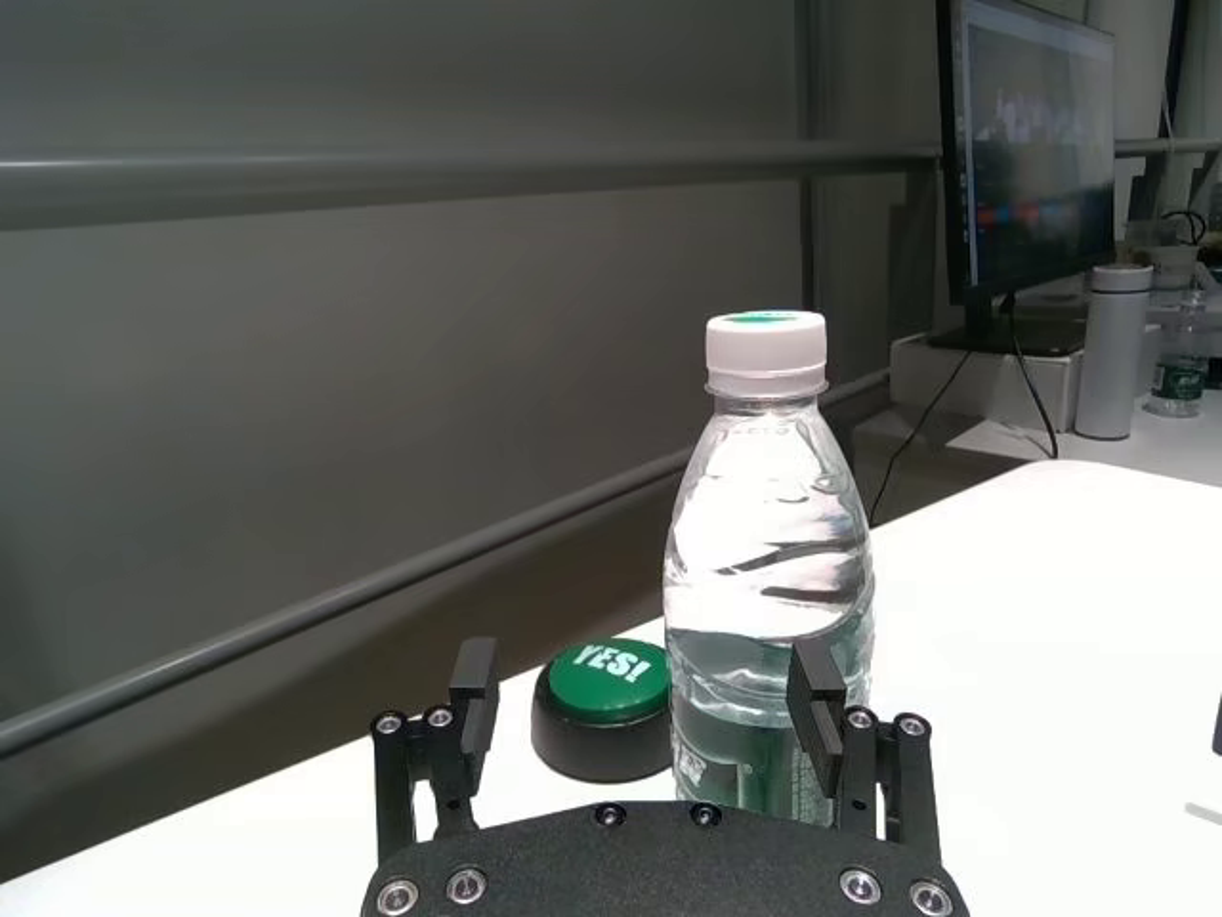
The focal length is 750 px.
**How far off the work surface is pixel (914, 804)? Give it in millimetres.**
154

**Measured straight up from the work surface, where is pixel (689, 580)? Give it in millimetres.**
160

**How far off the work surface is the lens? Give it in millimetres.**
254

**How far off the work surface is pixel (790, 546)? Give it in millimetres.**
172

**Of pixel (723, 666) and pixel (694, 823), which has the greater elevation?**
pixel (694, 823)

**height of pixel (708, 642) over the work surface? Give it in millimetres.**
144

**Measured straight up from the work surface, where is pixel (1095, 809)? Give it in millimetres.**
0

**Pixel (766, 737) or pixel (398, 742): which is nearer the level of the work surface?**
pixel (766, 737)

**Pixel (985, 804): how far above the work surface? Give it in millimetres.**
0

